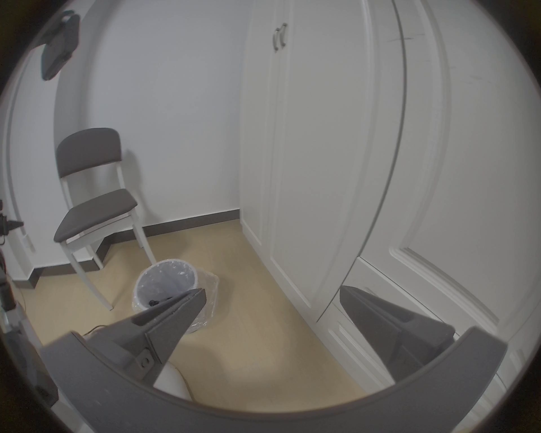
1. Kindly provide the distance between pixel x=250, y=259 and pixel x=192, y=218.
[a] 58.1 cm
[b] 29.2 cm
[a] 58.1 cm
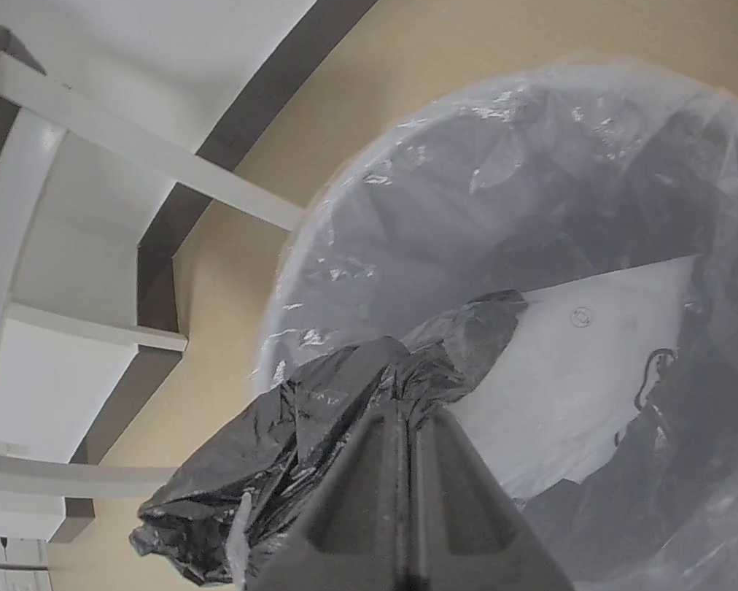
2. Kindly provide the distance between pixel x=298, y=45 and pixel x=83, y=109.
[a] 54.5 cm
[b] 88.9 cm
[a] 54.5 cm
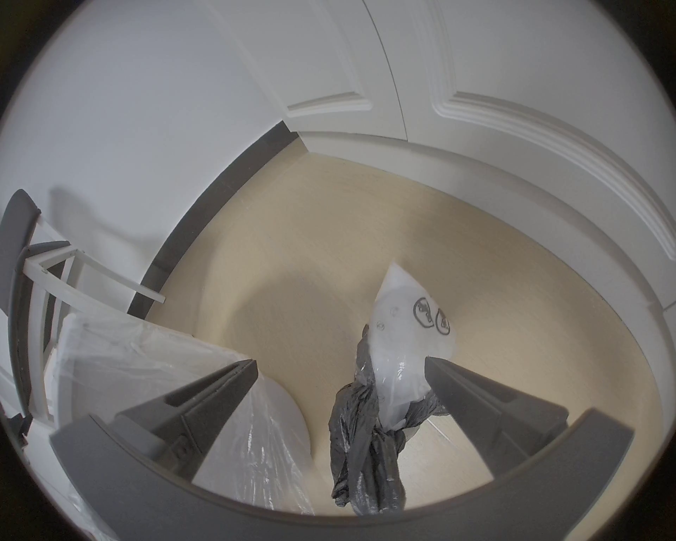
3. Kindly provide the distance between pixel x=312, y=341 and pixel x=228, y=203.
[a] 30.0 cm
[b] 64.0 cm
[b] 64.0 cm
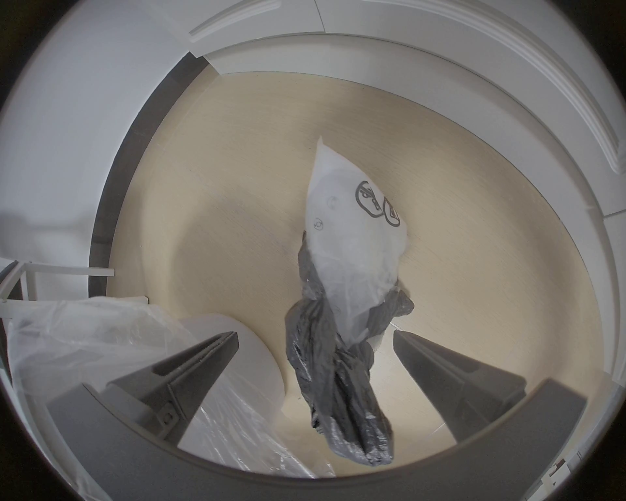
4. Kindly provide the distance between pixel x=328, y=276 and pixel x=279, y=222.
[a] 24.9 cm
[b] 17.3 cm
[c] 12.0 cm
[c] 12.0 cm
